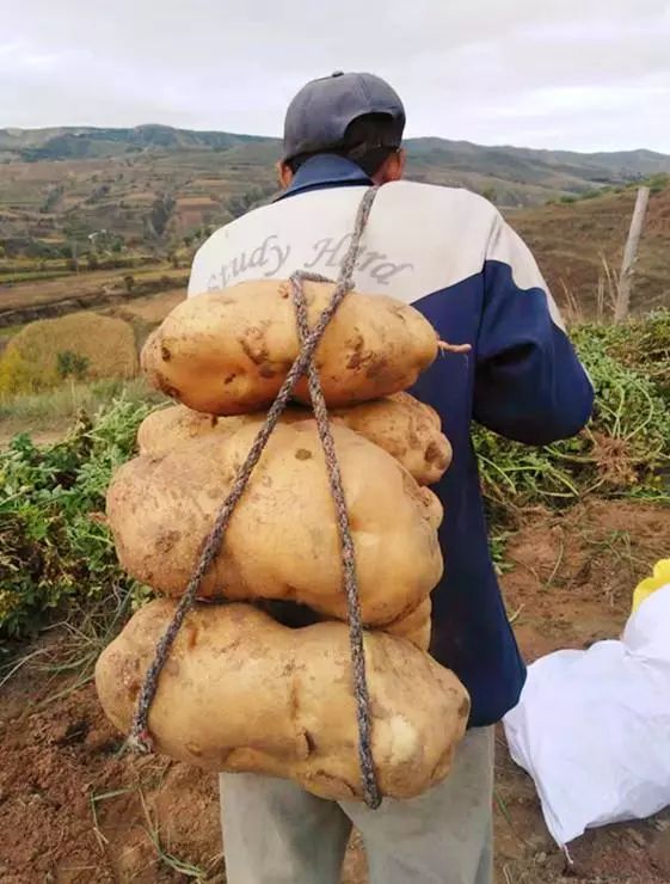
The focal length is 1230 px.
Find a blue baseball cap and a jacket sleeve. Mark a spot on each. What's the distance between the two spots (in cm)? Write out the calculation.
Blue baseball cap: at (336, 111), depth ≈ 177.7 cm
Jacket sleeve: at (524, 350), depth ≈ 166.3 cm
Difference across the image ≈ 43.6 cm
Depth difference = 177.7 - 166.3 = 11.4 cm
Straight-line distance = √(difference across the image² + depth difference²) = √(43.6² + 11.4²) = 45.1 cm
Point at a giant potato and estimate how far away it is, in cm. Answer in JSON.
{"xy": [286, 700], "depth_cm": 132.7}
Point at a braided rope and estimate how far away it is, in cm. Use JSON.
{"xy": [241, 484], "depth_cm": 133.2}
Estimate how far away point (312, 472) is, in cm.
134.6
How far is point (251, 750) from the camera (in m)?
1.362
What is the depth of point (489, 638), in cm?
180.8
